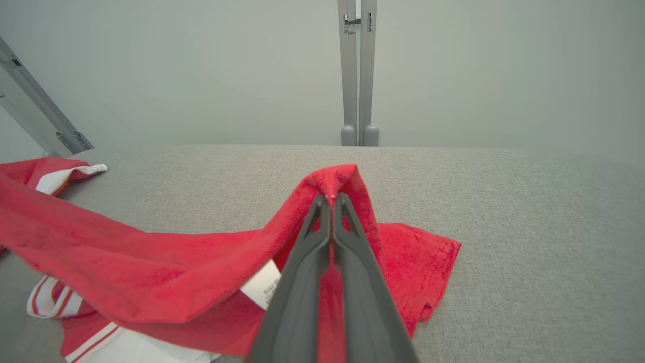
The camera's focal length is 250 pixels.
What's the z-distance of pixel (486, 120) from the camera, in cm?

~61.8 cm

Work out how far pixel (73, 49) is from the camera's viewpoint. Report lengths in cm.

~65.2 cm

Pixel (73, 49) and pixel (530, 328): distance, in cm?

~108.9 cm

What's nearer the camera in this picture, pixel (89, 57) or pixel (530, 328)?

Pixel (530, 328)

